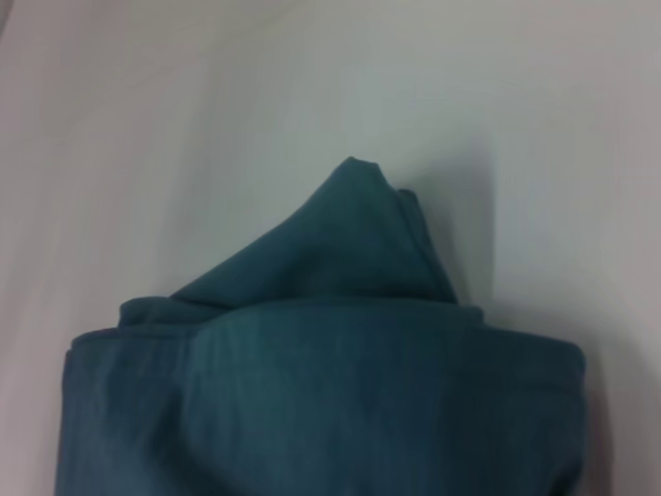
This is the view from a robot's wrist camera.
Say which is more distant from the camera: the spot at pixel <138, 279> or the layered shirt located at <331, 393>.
spot at pixel <138, 279>
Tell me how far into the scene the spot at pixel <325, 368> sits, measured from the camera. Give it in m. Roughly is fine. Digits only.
0.23
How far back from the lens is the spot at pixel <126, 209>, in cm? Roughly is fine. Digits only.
48
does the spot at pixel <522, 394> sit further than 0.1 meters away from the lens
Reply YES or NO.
YES
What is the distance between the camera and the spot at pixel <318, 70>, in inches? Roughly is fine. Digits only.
15
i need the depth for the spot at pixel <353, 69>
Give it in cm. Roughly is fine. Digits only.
37
